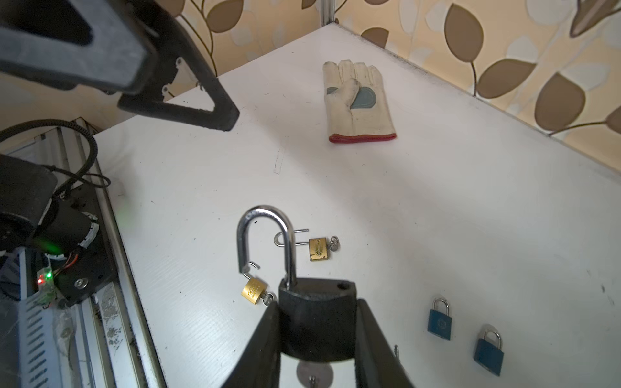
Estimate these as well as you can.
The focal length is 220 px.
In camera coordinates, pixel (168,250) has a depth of 33.4 centimeters.
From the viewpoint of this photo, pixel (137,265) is 32.4 centimeters away.
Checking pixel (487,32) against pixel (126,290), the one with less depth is pixel (126,290).
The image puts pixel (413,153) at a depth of 41.2 centimeters.
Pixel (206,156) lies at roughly 42.7 centimeters from the camera.
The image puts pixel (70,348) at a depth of 26.9 centimeters.
